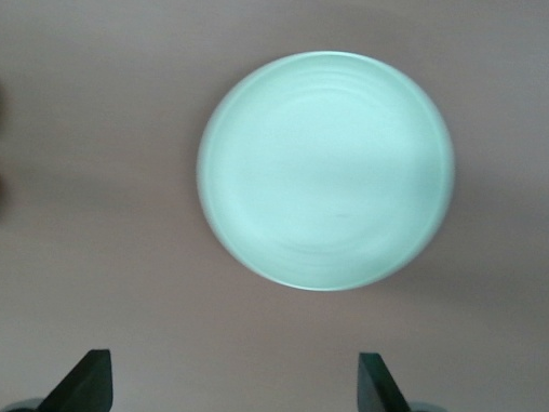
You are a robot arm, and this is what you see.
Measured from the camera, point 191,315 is 47.2 cm away.
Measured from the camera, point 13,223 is 45.4 cm away.
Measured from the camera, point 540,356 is 45.4 cm away.
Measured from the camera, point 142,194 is 43.3 cm away.
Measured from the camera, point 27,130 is 42.1 cm away.
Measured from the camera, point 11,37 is 39.4 cm away.
